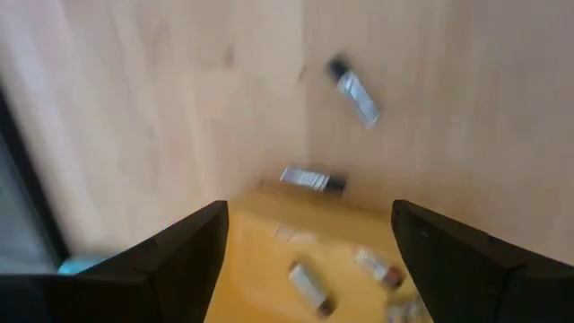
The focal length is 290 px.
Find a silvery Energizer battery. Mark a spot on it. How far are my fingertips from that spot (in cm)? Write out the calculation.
Where the fingertips would meet: pixel (316, 215), depth ~ 11.0 cm
Silvery Energizer battery: pixel (350, 85), depth ~ 17.2 cm
Ahead = object depth - fingertip depth = 17.2 - 11.0 = 6.2 cm
Right of the fingertips ~ 2.6 cm
Down from the fingertips ~ -6.5 cm
Distance = sqrt(ahead**2 + right**2 + down**2) = sqrt(6.2**2 + 2.6**2 + (-6.5)**2) = 9.4 cm
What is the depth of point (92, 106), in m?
0.249
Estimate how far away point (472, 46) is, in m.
0.146
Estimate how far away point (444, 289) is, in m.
0.077
